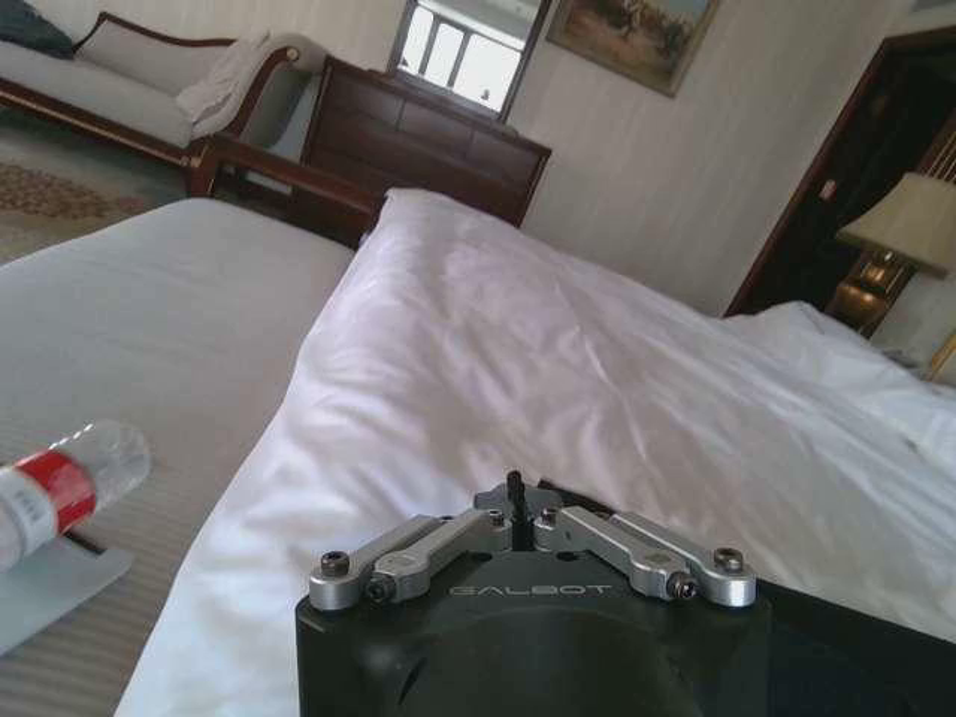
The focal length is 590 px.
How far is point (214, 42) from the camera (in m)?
3.009
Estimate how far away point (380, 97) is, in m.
2.799
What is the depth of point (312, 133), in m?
2.834
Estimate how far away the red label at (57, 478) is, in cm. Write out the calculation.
Actual span ≈ 5.6 cm
Opposite edges: (41, 453), (83, 518)
Span in the image = √((83 - 41)² + (518 - 453)²) = 77 px
Depth = focal length × actual span / span in the image = 590 × 5.6 / 77 = 42.9 cm
